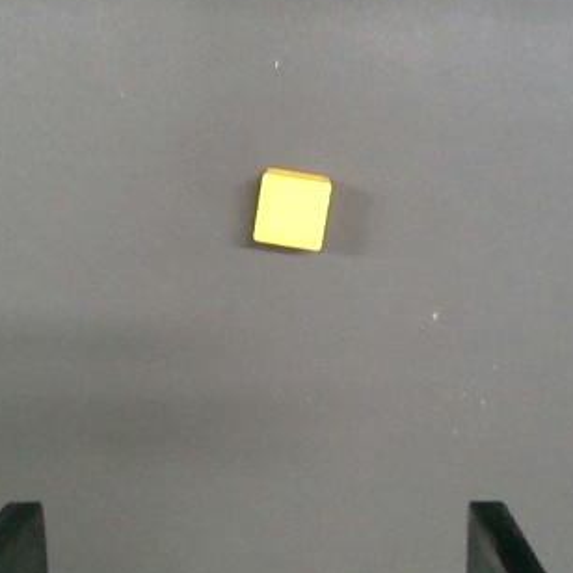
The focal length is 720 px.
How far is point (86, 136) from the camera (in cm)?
56.3
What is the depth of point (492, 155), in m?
0.559
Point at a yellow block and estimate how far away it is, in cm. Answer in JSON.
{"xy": [294, 199], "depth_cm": 52.8}
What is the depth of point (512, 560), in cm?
12.1
